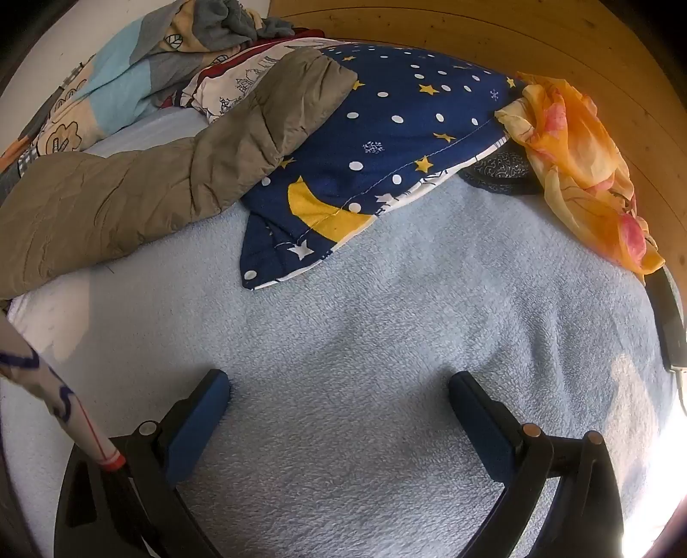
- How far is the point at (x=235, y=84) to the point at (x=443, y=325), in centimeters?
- Roughly 42.9 cm.
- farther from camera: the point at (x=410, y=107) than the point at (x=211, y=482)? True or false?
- True.
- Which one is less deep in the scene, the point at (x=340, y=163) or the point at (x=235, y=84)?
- The point at (x=340, y=163) sits closer.
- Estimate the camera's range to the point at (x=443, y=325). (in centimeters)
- The point at (x=443, y=325) sits about 11.5 cm away.
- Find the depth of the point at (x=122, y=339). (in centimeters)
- 9.9 cm.
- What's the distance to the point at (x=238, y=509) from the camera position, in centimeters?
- Roughly 6.7 cm from the viewpoint.
